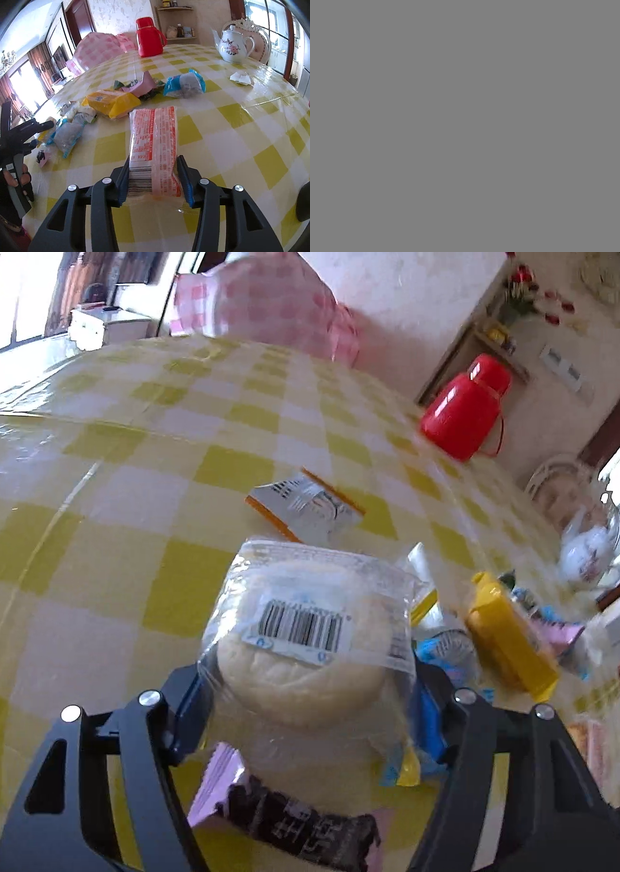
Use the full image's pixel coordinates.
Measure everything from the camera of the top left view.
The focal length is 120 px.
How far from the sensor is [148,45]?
0.503 meters

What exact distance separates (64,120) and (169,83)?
0.782 ft

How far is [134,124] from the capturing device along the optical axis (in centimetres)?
12.8

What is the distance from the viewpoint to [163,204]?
11.0 centimetres

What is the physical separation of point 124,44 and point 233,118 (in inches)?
54.80

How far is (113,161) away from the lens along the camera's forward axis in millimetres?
159

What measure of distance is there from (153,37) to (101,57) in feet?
2.513

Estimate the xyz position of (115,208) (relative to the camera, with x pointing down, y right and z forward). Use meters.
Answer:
(0.095, -0.047, 0.113)

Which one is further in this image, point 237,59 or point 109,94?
point 237,59

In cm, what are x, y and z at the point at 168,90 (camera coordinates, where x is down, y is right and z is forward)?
(-7.6, 2.6, 22.4)

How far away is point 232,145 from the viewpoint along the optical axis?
0.464ft

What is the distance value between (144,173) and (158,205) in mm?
48

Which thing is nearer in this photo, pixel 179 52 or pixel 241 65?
pixel 241 65

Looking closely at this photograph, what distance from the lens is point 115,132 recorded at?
20.1 centimetres

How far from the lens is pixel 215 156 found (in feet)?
0.450

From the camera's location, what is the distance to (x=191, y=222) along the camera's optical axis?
90 mm

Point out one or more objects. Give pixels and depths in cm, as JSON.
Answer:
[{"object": "red-printed packet", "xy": [155, 147], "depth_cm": 11.0}]

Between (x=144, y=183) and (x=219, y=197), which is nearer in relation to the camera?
(x=219, y=197)
